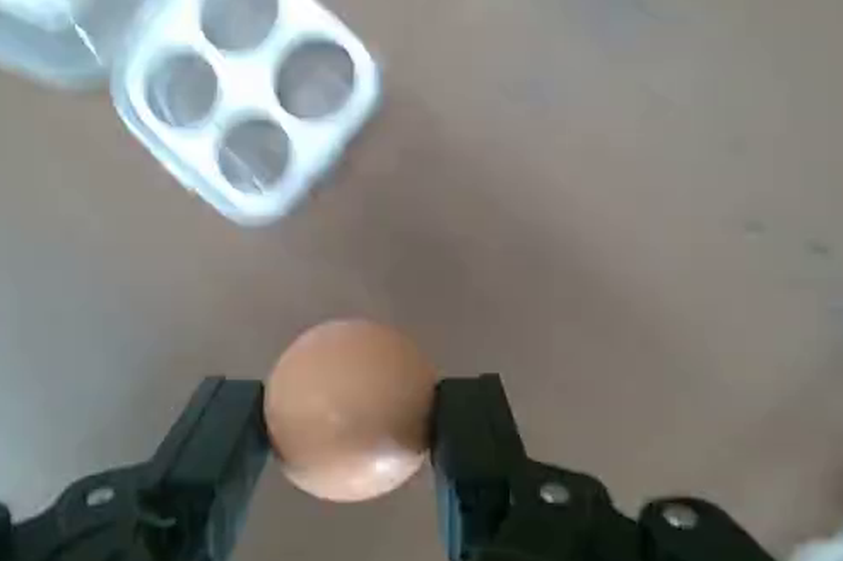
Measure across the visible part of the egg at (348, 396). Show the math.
Actual span ~ 3.5 cm
Edge pixels: (337, 502), (357, 318)
Span in pixels = sqrt((357 - 337)**2 + (502 - 318)**2) = 185 px
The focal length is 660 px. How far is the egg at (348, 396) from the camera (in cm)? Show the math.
Distance = focal length * actual span / span in pixels = 660 * 3.5 / 185 = 12.5 cm
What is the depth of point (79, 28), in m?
0.304
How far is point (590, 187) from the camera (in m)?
0.321
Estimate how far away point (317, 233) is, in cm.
34.4
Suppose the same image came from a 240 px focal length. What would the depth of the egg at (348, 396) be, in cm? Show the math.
Distance = focal length * actual span / span in pixels = 240 * 3.5 / 185 = 4.5 cm
